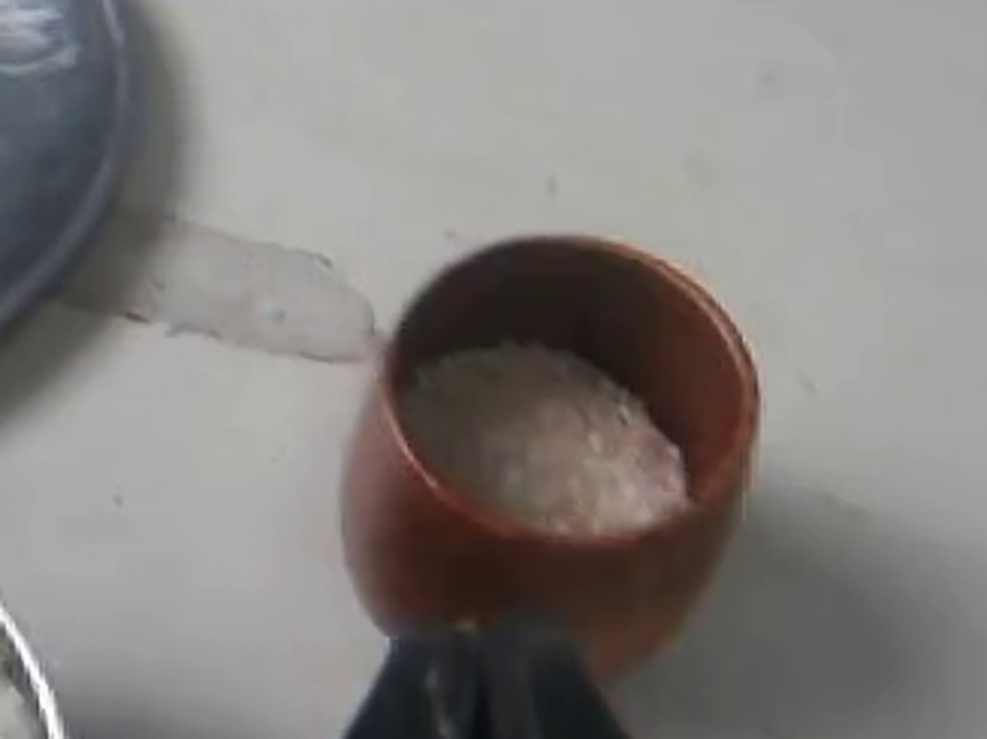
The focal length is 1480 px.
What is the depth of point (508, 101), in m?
0.396
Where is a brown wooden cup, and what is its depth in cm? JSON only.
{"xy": [433, 559], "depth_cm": 25.0}
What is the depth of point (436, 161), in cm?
38.1
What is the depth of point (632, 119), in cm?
39.7
